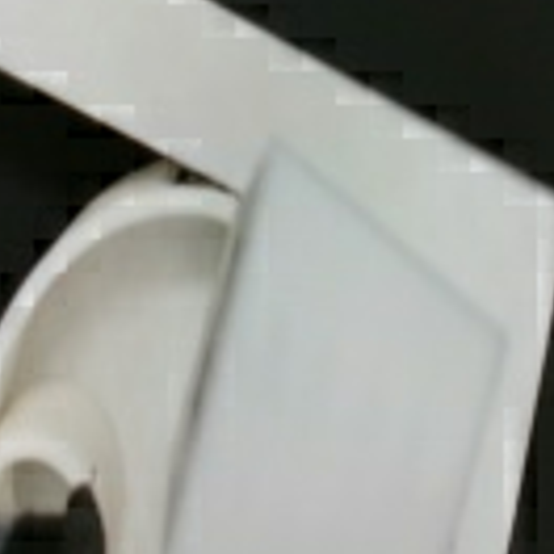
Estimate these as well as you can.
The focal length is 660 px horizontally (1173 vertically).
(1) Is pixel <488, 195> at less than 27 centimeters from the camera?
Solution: Yes
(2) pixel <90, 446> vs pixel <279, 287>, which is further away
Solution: pixel <90, 446>
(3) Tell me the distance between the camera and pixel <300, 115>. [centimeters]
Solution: About 14.3 centimeters from the camera.
